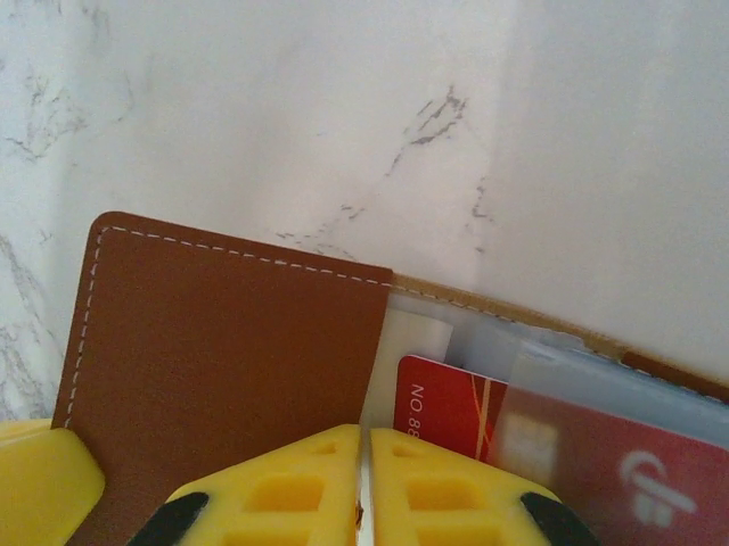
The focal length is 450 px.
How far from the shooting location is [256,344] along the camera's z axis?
0.086 meters

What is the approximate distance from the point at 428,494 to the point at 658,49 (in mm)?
78

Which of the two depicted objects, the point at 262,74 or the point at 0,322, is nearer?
the point at 262,74

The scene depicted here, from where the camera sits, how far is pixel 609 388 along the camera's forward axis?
0.067 meters

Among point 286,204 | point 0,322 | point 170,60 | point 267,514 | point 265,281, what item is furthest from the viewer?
point 0,322

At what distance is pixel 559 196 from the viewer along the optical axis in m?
0.079

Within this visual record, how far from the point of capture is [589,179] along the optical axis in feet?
0.249

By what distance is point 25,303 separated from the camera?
0.225m

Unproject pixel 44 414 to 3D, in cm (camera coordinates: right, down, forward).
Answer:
(-16.0, 6.9, 22.3)

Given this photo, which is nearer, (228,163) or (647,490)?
(647,490)

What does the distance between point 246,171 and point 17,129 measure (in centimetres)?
16.5

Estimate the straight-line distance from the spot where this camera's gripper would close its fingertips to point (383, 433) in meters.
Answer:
0.011

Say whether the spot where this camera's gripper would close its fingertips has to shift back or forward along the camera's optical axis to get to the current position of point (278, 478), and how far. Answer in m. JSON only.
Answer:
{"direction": "back", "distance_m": 0.023}

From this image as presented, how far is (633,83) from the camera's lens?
0.233 ft

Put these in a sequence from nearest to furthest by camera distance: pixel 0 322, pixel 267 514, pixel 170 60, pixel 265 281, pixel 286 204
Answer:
pixel 267 514 → pixel 265 281 → pixel 286 204 → pixel 170 60 → pixel 0 322

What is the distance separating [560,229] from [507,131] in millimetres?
21

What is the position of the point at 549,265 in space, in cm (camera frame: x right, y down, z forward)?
(3.3, -0.2, 8.1)

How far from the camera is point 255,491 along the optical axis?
6.7cm

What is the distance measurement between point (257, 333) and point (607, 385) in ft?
0.198

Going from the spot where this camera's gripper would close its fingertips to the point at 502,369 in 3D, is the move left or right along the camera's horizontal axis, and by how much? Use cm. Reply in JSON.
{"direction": "right", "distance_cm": 2.5}

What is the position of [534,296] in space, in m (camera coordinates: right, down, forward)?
(0.032, 0.004, 0.083)

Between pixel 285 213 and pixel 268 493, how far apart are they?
6.9 centimetres

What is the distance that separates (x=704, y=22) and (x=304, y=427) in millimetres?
94

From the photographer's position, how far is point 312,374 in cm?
8.7

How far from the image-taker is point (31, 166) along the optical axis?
8.12 inches

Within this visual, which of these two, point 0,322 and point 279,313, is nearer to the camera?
point 279,313

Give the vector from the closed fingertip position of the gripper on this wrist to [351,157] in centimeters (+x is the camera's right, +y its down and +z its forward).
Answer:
(-0.4, -6.4, 1.0)
